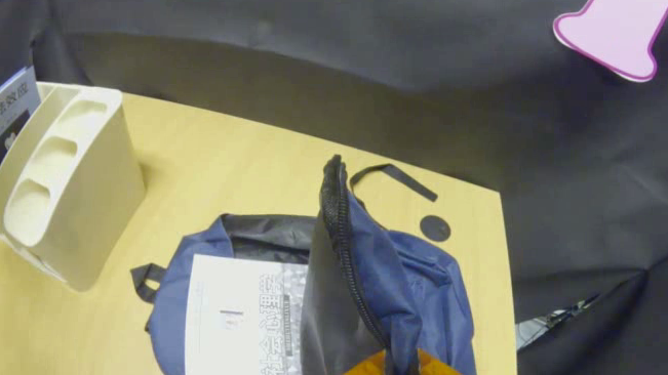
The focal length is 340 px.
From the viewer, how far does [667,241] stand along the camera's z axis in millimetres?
442

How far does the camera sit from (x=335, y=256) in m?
0.161

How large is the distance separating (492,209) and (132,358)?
65.9 centimetres

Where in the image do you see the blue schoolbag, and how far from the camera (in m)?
(426,290), 0.395 m

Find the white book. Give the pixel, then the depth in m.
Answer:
[242, 338], 0.340 m

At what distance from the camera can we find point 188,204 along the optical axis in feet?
1.626

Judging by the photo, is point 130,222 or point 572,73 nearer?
point 572,73

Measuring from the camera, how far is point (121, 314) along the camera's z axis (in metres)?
0.349

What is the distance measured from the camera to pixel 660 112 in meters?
0.328

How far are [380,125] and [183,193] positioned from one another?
0.356m

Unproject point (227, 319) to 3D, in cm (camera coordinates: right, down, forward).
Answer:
(-13.1, 16.6, 35.4)

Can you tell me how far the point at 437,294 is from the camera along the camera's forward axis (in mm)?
395

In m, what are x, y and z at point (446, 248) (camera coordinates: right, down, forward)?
(0.181, 0.109, 0.514)

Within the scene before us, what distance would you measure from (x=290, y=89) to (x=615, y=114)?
1.762 ft

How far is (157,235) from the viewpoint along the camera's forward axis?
1.460 feet

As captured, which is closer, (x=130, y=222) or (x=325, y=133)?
(x=130, y=222)

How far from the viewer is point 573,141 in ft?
1.482

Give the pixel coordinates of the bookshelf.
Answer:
(56,181)

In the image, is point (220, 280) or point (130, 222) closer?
point (220, 280)

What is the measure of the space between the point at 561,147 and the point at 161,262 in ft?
2.125
